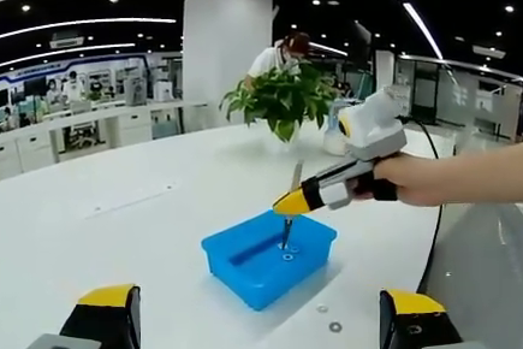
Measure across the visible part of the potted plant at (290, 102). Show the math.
Real size ≈ 34.0 cm
Edge pixels: (244, 119), (332, 87)
Size in the image = sqrt((332 - 244)^2 + (119 - 87)^2) = 94 px
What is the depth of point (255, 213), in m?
0.522
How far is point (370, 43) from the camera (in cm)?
197.5
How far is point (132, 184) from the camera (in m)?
0.644
